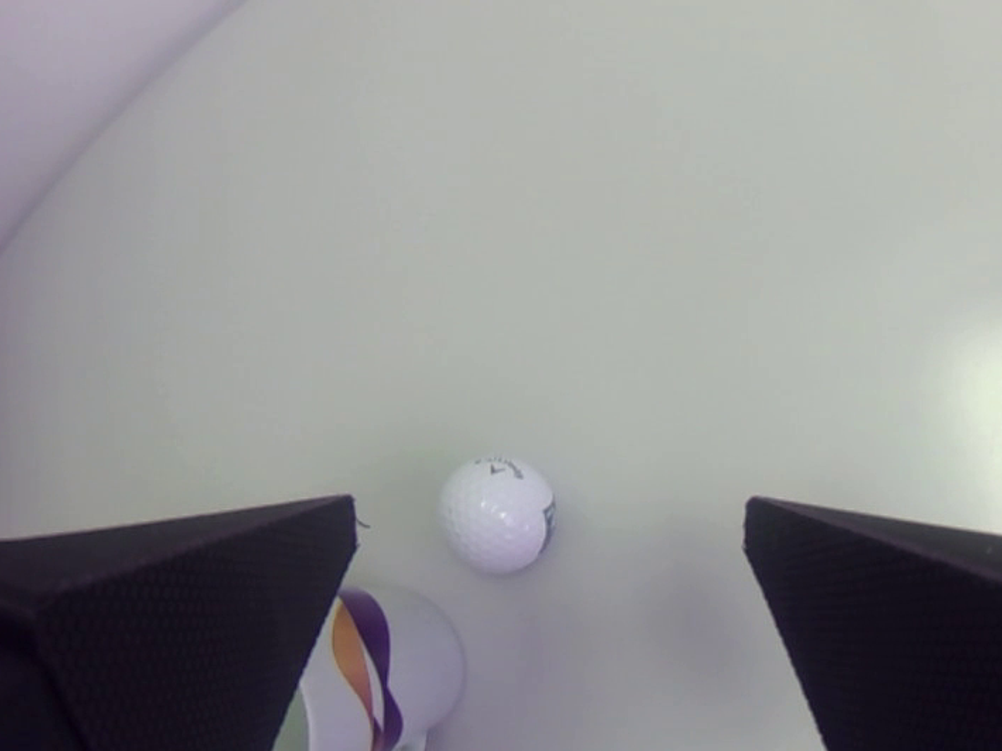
Q1. width of the dimpled white golf ball, in cm?
A1. 4.1cm

Q2. So how far away from us is the dimpled white golf ball in this picture, in cm?
A2. 21.6cm

